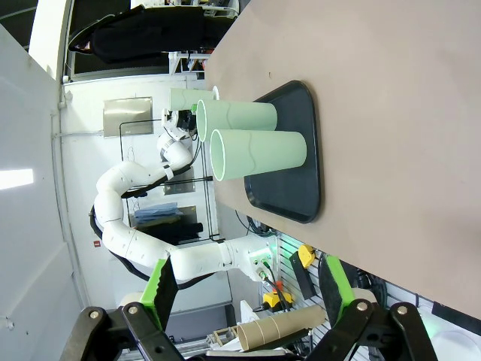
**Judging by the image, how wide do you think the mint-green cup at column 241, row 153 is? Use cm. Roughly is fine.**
7

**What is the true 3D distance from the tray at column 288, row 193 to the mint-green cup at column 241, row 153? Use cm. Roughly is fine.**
18

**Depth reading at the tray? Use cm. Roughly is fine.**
56

